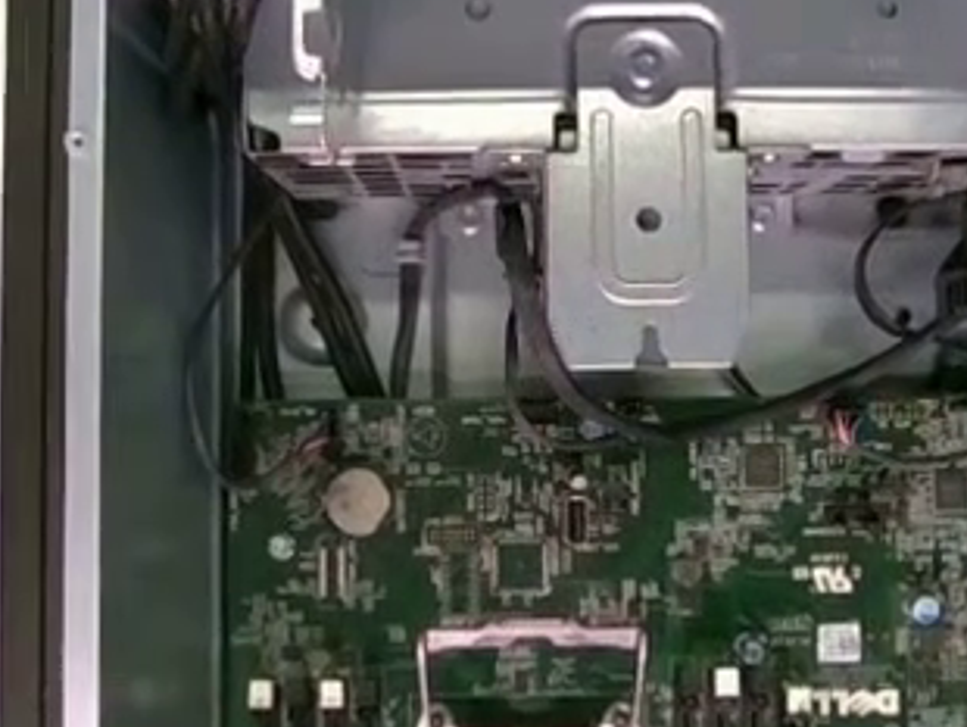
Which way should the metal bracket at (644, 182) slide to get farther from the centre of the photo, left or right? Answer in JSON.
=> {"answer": "right"}
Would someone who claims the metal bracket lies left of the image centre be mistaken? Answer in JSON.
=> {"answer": "yes"}
